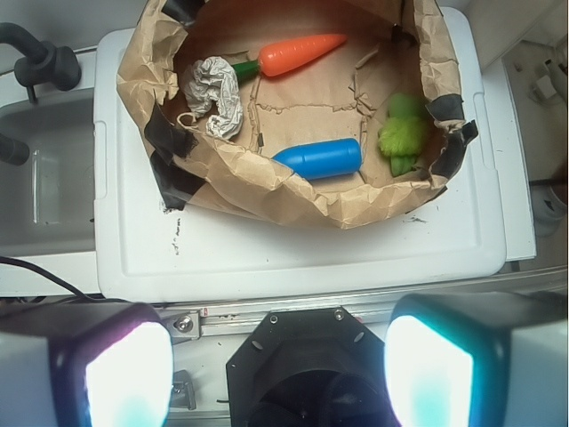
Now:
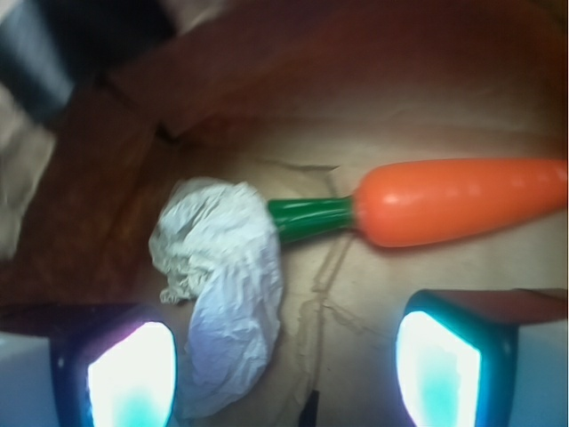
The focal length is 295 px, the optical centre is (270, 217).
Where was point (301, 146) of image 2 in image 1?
[232, 46]
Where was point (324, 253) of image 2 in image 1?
[251, 85]
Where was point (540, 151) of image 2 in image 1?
[320, 33]
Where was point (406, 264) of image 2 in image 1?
[281, 83]
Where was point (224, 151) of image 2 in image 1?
[198, 54]
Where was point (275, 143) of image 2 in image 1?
[220, 47]
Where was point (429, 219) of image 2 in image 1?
[284, 61]
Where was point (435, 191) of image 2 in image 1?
[284, 52]
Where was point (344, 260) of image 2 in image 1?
[259, 87]
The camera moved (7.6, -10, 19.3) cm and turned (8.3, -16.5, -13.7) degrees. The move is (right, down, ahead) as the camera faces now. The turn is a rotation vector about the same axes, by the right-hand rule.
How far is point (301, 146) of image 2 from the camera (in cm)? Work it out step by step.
Match in image 1: (232, 46)
Lens distortion: small
With the camera's turn undone = (232, 46) rotated by (-8.3, 16.5, 13.7) degrees = (352, 102)
Disparity in x = 352 - 301 = 51 px
Pixels from centre = 352 - 270 = 82 px
Depth = (focal length * move right - pixels from centre * move ahead) / disparity = (295 * 7.6 - 82 * 19.3) / 51 = (2242 - 1582.6) / 51 = 659.4 / 51 = 12.9 cm
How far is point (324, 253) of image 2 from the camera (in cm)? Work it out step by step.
Match in image 1: (251, 85)
Lens distortion: small
With the camera's turn undone = (251, 85) rotated by (-8.3, 16.5, 13.7) degrees = (362, 139)
Disparity in y = 139 - 253 = -114 px
Pixels from centre = 139 - 217 = -78 px
Depth = (focal length * move down - pixels from centre * move ahead) / disparity = (295 * (-10) - (-78) * 19.3) / (-114) = (-2950 - (-1505.4)) / (-114) = -1444.6 / (-114) = 12.7 cm
